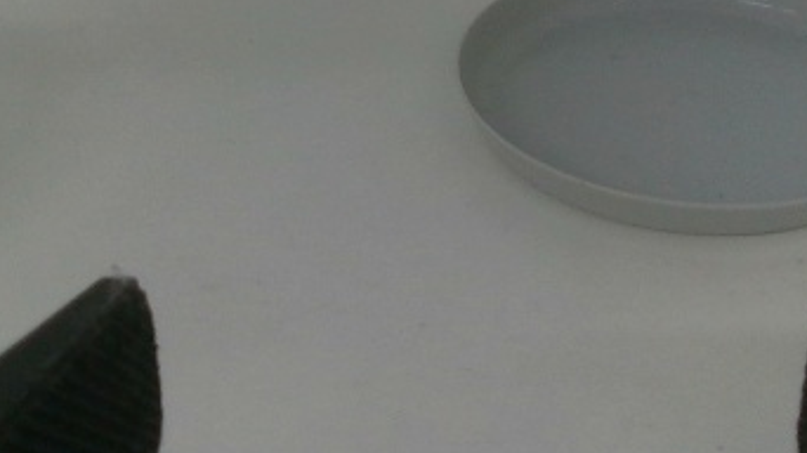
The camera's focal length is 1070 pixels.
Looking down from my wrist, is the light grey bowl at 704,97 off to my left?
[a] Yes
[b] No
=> [b]
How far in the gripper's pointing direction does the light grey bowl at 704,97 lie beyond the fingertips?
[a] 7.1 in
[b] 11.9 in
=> [b]
